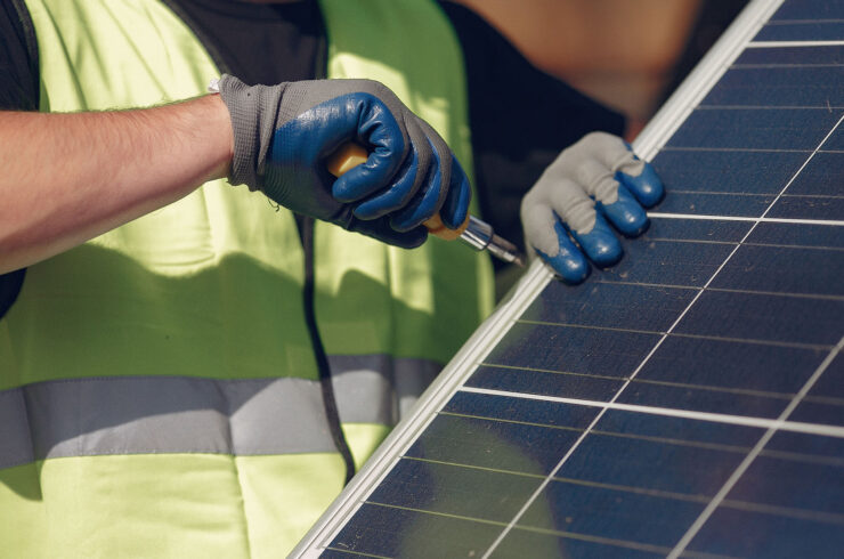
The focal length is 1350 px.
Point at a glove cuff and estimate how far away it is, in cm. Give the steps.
Position in the image: (250, 127)
Opposite edges: (250, 86), (250, 189)
Size in the image = 189 - 86 = 103 px
Actual size ≈ 7.3 cm
Distance from the camera = focal length * actual size / size in the image = 1350 * 7.3 / 103 = 95.7 cm
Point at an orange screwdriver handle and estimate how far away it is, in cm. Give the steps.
Position in the image: (360, 156)
Opposite edges: (334, 152), (457, 236)
Size in the image = sqrt((457 - 334)^2 + (236 - 152)^2) = 149 px
Actual size ≈ 10.7 cm
Distance from the camera = focal length * actual size / size in the image = 1350 * 10.7 / 149 = 96.9 cm
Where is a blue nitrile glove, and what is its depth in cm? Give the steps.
Position in the image: (331, 123)
Opposite edges: (221, 96), (468, 205)
Size in the image = sqrt((468 - 221)^2 + (205 - 96)^2) = 270 px
Actual size ≈ 19.2 cm
Distance from the camera = focal length * actual size / size in the image = 1350 * 19.2 / 270 = 96.0 cm
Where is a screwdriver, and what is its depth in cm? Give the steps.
Position in the image: (435, 225)
Opposite edges: (332, 154), (524, 264)
Size in the image = sqrt((524 - 332)^2 + (264 - 154)^2) = 221 px
Actual size ≈ 17.2 cm
Distance from the camera = focal length * actual size / size in the image = 1350 * 17.2 / 221 = 105.1 cm
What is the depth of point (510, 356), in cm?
93.5
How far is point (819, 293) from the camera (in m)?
0.84
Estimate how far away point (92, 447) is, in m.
0.98
